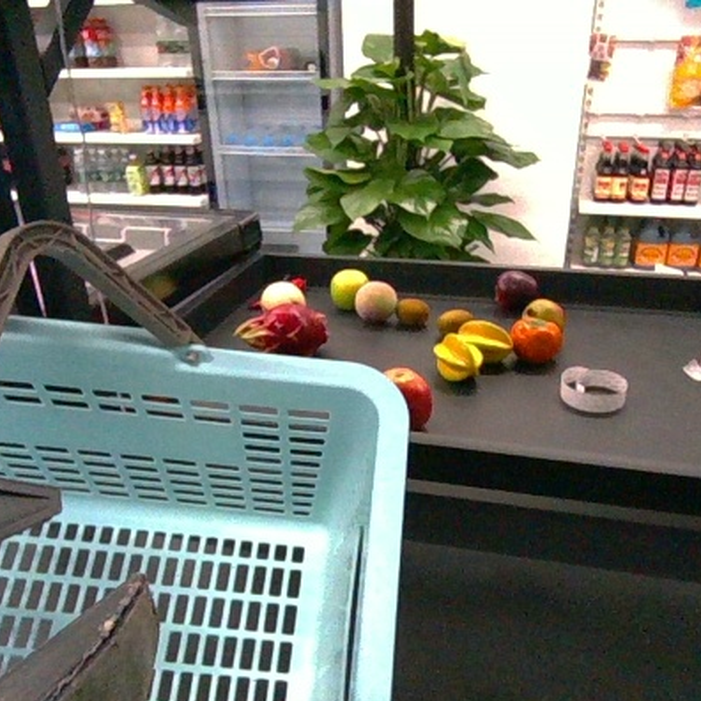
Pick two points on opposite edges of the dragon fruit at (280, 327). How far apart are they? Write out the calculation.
True size ≈ 14.3 cm
Endpoints: (242, 324), (326, 332)
Size in pixels = √((326 - 242)² + (332 - 324)²) = 84 px
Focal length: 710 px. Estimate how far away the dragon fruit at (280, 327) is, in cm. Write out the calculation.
Depth = focal length · true size / size in pixels = 710 · 14.3 / 84 = 120.9 cm
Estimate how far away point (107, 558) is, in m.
0.505
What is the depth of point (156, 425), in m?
0.450
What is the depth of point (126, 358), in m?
0.406
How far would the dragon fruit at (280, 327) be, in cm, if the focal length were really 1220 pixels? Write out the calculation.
Depth = focal length · true size / size in pixels = 1220 · 14.3 / 84 = 207.7 cm
